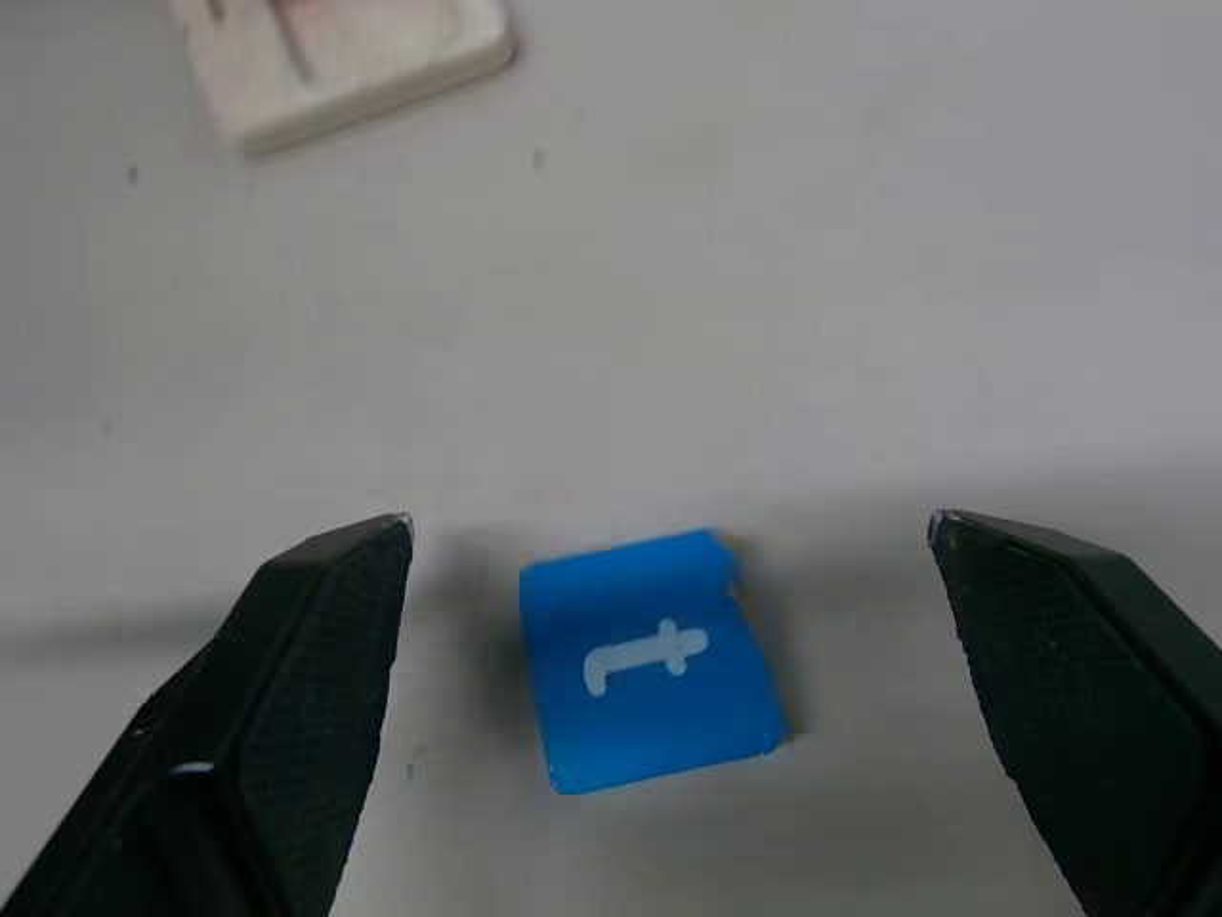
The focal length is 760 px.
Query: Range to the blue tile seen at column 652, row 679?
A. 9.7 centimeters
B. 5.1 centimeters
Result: A.
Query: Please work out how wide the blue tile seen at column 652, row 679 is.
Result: 2.9 centimeters
